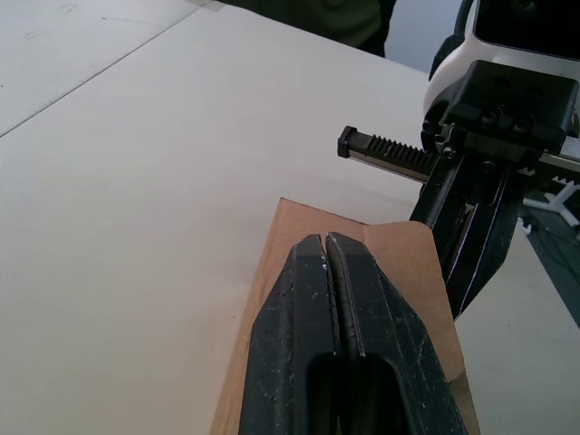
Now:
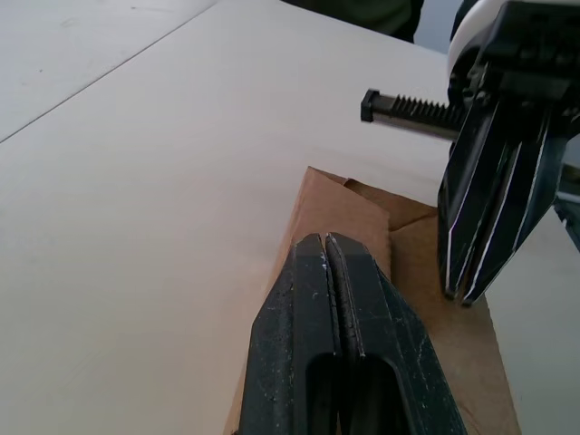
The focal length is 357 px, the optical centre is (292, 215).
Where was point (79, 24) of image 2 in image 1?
[45, 33]
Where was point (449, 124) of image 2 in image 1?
[420, 168]
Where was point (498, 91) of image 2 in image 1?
[463, 148]
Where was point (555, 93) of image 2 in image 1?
[512, 154]
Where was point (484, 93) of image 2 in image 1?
[450, 148]
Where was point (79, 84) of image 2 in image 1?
[44, 100]
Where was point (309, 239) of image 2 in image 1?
on the gripper
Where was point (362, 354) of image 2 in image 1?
on the gripper
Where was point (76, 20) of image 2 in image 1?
[42, 28]
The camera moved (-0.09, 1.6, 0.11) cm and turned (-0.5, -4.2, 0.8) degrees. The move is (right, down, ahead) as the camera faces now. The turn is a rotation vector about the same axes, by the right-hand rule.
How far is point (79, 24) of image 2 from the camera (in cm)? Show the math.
Same point in image 1: (45, 33)
Lens distortion: small
With the camera's turn undone = (45, 33) rotated by (0.5, 4.2, -0.8) degrees = (79, 41)
Parallax in y = 41 − 24 = 17 px
Pixels from centre = 41 − 215 = -174 px
Depth = (focal length × move down − pixels from centre × move ahead) ÷ parallax = (357 × 1.6 − (-174) × 0.11) ÷ 17 = (571.2 − (-19.14)) ÷ 17 = 590.34 ÷ 17 = 34.7 cm
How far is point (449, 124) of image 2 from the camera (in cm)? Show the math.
Same point in image 1: (420, 168)
Lens distortion: small
With the camera's turn undone = (420, 168) rotated by (0.5, 4.2, -0.8) degrees = (450, 161)
Parallax in y = 161 − 124 = 37 px
Pixels from centre = 161 − 215 = -54 px
Depth = (focal length × move down − pixels from centre × move ahead) ÷ parallax = (357 × 1.6 − (-54) × 0.11) ÷ 37 = (571.2 − (-5.94)) ÷ 37 = 577.14 ÷ 37 = 15.6 cm
